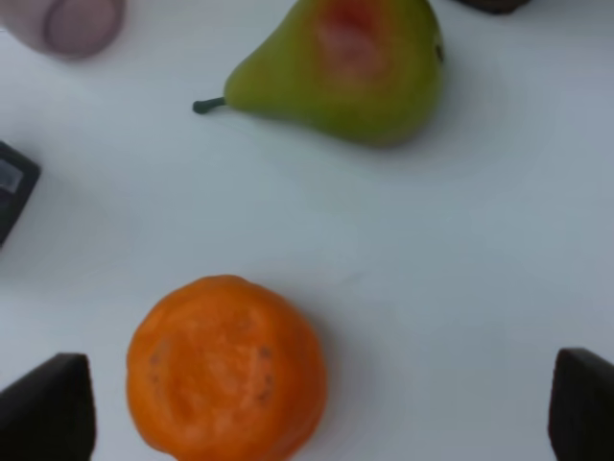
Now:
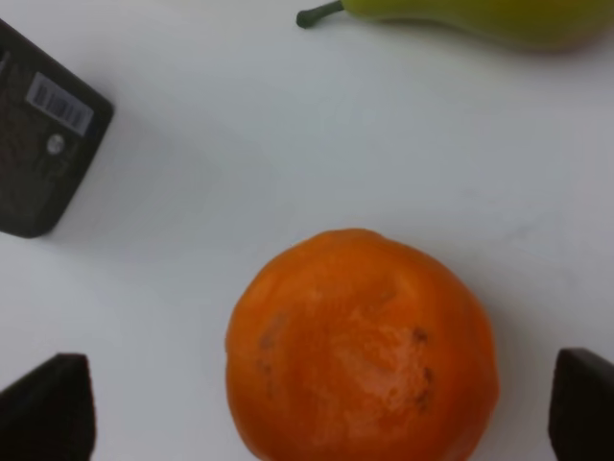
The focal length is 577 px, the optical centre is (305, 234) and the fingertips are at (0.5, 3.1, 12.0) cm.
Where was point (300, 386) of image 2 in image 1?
[180, 391]
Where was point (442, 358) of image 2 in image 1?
[278, 368]
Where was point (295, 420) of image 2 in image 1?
[175, 416]
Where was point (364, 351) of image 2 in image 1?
[226, 364]
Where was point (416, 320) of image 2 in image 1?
[262, 342]
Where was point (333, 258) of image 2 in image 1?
[207, 298]
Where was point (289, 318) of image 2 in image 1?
[172, 341]
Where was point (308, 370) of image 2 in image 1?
[186, 379]
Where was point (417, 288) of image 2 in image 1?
[265, 319]
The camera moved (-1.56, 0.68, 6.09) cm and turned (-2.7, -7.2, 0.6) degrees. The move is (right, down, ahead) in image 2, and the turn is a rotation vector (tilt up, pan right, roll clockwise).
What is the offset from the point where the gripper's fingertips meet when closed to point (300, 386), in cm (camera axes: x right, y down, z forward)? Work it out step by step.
Same point in image 1: (180, 391)
Lens distortion: small
With the camera's turn undone = (180, 391) rotated by (2.7, 7.2, -0.6) degrees = (257, 360)
Disparity in x = 257 − 300 = -43 px
Pixels from centre = 257 − 305 = -48 px
Depth = (focal length × move right − pixels from centre × move ahead) ÷ disparity = (577 × (-1.56) − (-48) × 6.09) ÷ (-43) = (-900.12 − (-292.32)) ÷ (-43) = -607.8 ÷ (-43) = 14.1 cm
Right of the camera = (x − centre x) × depth ÷ focal length = (300 − 305) × 14.1 ÷ 577 = -0.1 cm
Down from the camera = (y − centre y) × depth ÷ focal length = (386 − 234) × 14.1 ÷ 577 = 3.7 cm
Offset = (right, down, depth) − fingertips = (-0.1, 3.7, 14.1) − (0.5, 3.1, 12.0) = (-0.6, 0.6, 2.1) cm
Between the fingers? no
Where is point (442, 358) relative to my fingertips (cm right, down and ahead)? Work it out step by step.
Same point in image 1: (278, 368)
Lens distortion: small
With the camera's turn undone = (278, 368) rotated by (2.7, 7.2, -0.6) degrees = (352, 340)
Disparity in x = 352 − 442 = -90 px
Pixels from centre = 352 − 305 = 47 px
Depth = (focal length × move right − pixels from centre × move ahead) ÷ disparity = (577 × (-1.56) − 47 × 6.09) ÷ (-90) = (-900.12 − 286.23) ÷ (-90) = -1186.35 ÷ (-90) = 13.2 cm
Right of the camera = (x − centre x) × depth ÷ focal length = (442 − 305) × 13.2 ÷ 577 = 3.1 cm
Down from the camera = (y − centre y) × depth ÷ focal length = (358 − 234) × 13.2 ÷ 577 = 2.8 cm
Offset = (right, down, depth) − fingertips = (3.1, 2.8, 13.2) − (0.5, 3.1, 12.0) = (2.6, -0.3, 1.2) cm
Between the fingers? maybe
